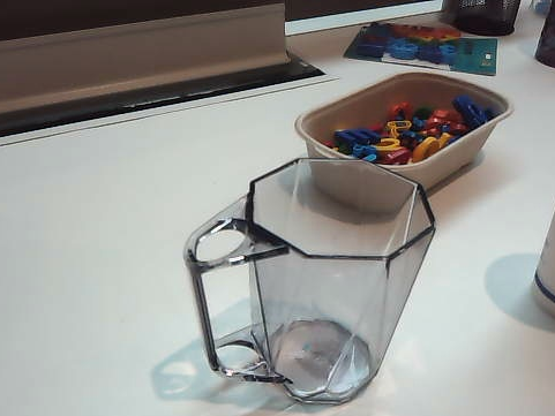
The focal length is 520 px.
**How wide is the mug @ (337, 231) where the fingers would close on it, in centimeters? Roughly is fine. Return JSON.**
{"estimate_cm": 10}

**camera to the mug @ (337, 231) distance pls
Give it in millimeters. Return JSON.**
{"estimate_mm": 265}

